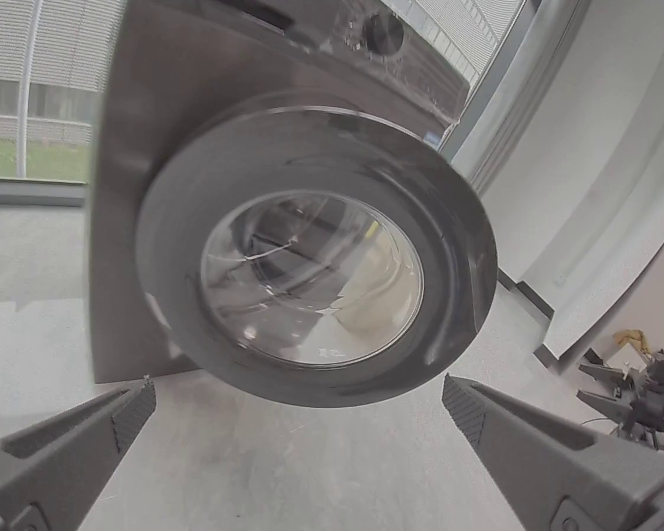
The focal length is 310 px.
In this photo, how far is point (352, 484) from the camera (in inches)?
26.71

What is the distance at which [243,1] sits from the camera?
8.58 inches

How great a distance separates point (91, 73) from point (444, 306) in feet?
3.622

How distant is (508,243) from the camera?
8.042 feet

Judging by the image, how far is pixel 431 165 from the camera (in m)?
0.276

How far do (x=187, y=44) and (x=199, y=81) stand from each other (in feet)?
0.137

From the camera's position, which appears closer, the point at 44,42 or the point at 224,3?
the point at 224,3

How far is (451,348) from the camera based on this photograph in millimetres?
415

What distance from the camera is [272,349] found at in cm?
49.4

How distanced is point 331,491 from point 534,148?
2685mm

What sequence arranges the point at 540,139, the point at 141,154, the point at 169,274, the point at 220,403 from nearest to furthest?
the point at 141,154 → the point at 169,274 → the point at 220,403 → the point at 540,139

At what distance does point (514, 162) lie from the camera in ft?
7.528

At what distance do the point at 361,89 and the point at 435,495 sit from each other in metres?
1.000

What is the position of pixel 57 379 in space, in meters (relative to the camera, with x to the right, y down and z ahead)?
(-0.574, 0.267, 0.482)

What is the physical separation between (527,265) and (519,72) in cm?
151.9

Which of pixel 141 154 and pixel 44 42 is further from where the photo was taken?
pixel 44 42

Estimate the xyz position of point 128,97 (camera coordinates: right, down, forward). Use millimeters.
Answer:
(-195, -160, 226)

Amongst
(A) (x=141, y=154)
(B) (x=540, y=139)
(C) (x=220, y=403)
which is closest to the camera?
(A) (x=141, y=154)

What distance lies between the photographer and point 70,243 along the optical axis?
72.8cm

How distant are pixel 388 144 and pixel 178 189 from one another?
8.80 inches

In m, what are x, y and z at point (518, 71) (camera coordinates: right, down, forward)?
(1.265, -1.217, 1.605)

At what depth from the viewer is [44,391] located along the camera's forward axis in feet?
1.470

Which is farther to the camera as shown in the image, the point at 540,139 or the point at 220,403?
the point at 540,139
